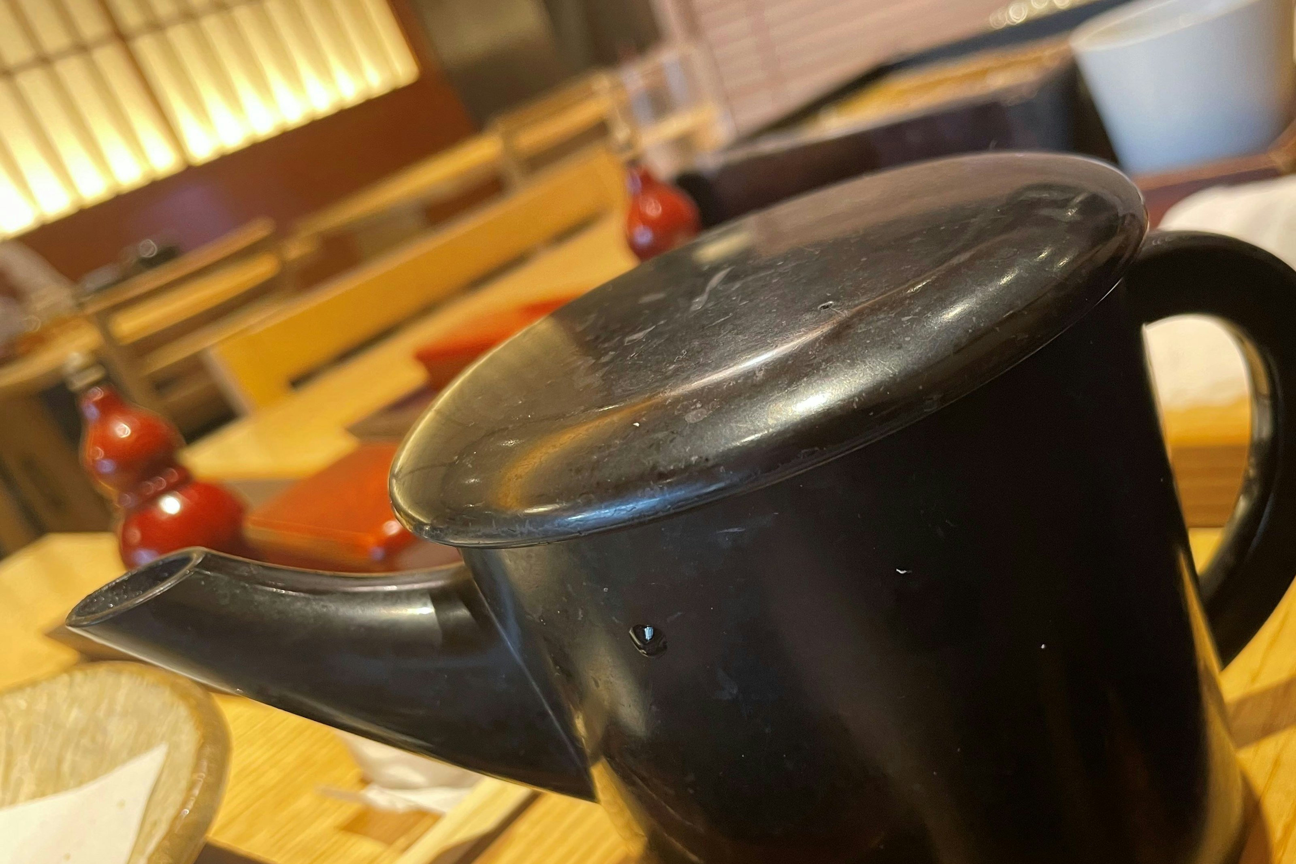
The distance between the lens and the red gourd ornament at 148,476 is 51 cm.
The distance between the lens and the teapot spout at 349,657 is 29 cm.
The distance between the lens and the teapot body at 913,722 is 26 cm.
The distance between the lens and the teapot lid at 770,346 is 25 cm.
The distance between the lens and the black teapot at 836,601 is 25 cm.
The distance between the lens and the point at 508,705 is 30 cm.
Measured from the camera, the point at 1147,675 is 28 cm away.
